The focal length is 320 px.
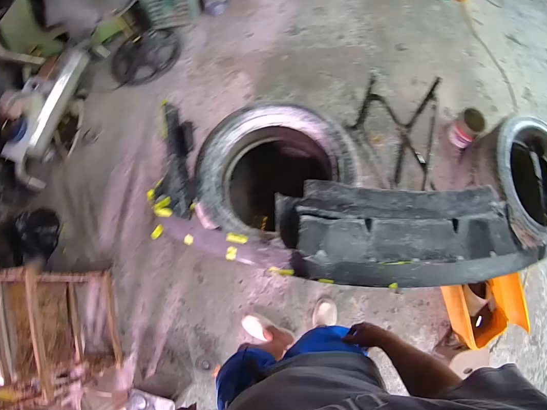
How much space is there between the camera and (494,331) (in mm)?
1258

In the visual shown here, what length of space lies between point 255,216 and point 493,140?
3.883 feet

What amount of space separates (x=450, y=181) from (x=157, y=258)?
1595mm

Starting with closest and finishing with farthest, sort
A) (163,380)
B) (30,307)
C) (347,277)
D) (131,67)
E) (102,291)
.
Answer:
(347,277) < (30,307) < (163,380) < (102,291) < (131,67)

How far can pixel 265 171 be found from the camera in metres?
1.458

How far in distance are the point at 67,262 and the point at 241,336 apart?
1142mm

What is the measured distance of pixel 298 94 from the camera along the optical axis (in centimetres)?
162.7

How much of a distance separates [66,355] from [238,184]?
138.0cm

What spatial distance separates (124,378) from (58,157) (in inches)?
58.74

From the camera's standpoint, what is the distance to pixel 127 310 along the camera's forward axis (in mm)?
1466

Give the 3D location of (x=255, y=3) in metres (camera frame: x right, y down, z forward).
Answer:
(-0.084, -1.334, 1.778)

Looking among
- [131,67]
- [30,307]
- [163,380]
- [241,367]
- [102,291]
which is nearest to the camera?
[241,367]

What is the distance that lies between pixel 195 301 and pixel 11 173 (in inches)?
61.91

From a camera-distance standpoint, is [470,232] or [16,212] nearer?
[470,232]

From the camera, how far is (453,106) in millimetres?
1490

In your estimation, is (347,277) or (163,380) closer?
(347,277)

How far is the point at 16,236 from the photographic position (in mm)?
1398

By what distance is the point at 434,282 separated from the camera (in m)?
0.779

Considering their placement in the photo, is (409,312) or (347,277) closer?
(347,277)

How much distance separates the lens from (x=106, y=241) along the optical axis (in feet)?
5.133

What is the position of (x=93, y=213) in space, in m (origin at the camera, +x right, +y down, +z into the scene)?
(-1.039, 0.050, 1.615)

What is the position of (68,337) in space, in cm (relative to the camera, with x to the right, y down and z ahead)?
(-115.3, 76.9, 140.1)

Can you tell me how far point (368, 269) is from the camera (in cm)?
77.1
